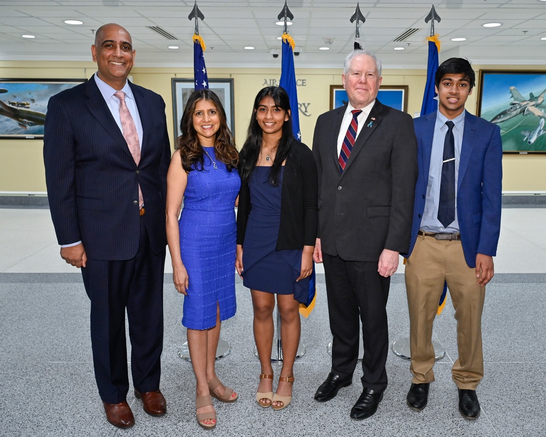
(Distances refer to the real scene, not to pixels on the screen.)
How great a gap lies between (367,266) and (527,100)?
28.4 ft

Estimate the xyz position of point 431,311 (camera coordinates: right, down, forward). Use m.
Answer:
(0.91, 0.53, 2.57)

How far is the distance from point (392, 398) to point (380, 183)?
4.30 ft

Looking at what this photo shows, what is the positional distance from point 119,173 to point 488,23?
6.07 m

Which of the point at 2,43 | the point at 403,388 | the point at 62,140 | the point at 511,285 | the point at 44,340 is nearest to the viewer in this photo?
the point at 62,140

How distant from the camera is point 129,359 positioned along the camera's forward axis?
3.14m

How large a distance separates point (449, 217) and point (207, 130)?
136 centimetres

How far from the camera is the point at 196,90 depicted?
2.45 meters

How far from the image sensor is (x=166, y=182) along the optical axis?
7.89 ft

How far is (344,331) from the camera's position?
8.69 feet

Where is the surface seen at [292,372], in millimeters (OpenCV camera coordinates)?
(115, 912, 2664)

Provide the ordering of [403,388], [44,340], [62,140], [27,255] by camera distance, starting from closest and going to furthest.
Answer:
[62,140], [403,388], [44,340], [27,255]

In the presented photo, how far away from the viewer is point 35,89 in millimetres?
9078

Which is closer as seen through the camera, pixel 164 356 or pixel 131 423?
pixel 131 423

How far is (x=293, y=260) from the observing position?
2.46 m

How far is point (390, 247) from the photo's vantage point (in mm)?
2289

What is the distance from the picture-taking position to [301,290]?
2.53 meters

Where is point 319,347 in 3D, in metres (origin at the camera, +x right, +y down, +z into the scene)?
(0.34, 0.96, 3.35)

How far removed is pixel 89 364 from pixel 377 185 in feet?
7.37

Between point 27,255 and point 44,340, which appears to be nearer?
point 44,340

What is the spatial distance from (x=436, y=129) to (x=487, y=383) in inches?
64.1

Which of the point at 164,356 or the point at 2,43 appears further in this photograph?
the point at 2,43

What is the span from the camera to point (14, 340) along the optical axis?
3.41 meters
